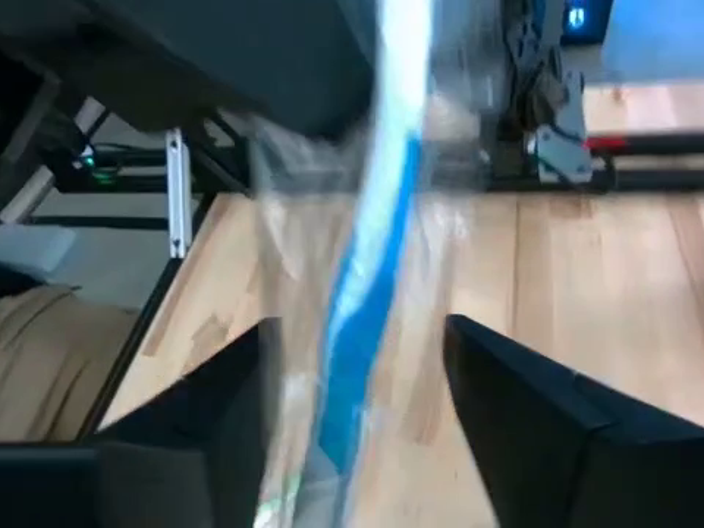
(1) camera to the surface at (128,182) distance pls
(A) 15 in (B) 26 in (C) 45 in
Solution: B
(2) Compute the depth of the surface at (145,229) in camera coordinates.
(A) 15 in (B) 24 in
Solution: B
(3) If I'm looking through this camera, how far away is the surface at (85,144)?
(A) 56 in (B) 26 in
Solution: B
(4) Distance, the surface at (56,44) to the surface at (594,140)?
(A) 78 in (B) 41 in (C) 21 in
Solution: C
